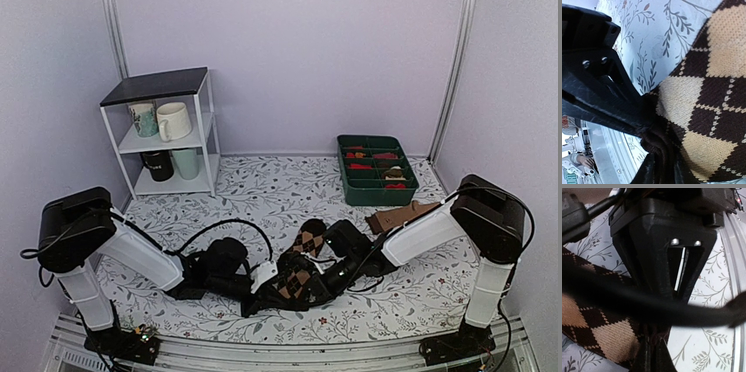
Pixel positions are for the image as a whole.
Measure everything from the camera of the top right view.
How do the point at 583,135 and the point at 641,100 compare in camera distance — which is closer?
the point at 641,100

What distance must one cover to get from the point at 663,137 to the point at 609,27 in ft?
0.32

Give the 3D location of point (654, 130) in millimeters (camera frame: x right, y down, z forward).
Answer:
(1, 27, 92)

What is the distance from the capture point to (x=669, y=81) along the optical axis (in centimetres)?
8.9

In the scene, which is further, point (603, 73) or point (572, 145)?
point (572, 145)

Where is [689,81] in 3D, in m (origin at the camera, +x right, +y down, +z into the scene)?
(0.021, -0.006, 0.075)

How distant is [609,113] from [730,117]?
0.233ft

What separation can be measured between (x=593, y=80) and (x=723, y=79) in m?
0.07

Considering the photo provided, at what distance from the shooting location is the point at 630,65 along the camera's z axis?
0.15 meters

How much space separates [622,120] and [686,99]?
43mm

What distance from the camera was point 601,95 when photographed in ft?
0.25

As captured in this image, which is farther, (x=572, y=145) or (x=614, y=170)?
(x=572, y=145)

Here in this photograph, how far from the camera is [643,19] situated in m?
0.13

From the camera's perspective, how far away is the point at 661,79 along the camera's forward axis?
0.361 feet

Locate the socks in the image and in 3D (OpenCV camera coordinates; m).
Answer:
(730, 76), at (0.036, -0.007, 0.054)

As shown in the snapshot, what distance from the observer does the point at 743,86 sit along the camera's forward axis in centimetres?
4.8

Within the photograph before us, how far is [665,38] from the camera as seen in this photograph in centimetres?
10.3

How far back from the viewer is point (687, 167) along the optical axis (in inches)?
2.66
